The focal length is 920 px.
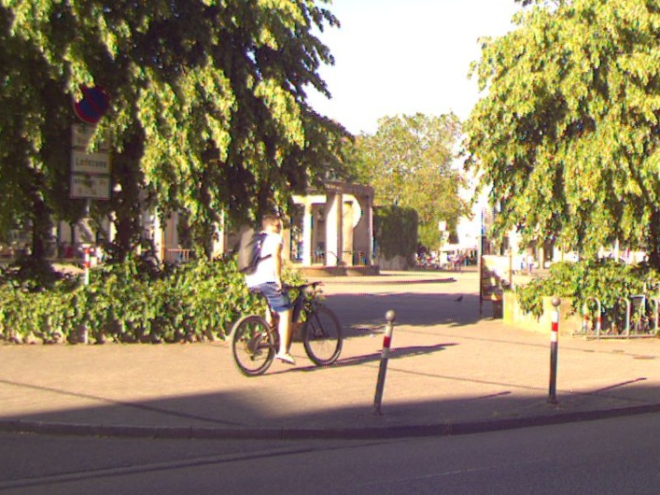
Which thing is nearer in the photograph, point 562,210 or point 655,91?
point 655,91

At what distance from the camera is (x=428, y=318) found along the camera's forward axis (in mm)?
16813

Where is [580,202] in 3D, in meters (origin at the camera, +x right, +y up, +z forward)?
(4.60, 0.80, 16.45)

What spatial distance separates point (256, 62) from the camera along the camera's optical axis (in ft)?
48.1

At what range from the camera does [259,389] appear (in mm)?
9690

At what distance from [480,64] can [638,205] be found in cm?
410

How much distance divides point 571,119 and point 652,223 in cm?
387

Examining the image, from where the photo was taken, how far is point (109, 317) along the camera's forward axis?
45.8 ft

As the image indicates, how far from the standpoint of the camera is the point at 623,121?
1513cm

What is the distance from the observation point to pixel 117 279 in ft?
45.9

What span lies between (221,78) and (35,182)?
3.01 metres

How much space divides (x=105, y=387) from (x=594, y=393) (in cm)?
509

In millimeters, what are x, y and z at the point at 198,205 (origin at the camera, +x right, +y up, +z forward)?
(-1984, 615, 14472)

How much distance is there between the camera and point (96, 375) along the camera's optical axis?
34.1 ft

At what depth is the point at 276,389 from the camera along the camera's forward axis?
9.72 meters

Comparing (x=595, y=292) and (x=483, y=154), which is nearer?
(x=595, y=292)

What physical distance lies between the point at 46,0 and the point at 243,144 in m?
3.26

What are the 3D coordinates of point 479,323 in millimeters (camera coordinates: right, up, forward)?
(2711, -1313, 16360)

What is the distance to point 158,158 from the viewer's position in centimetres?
1413

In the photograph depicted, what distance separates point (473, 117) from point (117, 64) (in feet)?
23.0

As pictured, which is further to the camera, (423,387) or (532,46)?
(532,46)

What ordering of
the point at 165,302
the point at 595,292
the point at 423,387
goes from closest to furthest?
the point at 423,387 < the point at 165,302 < the point at 595,292

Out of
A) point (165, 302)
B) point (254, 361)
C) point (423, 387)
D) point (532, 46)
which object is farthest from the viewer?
point (532, 46)
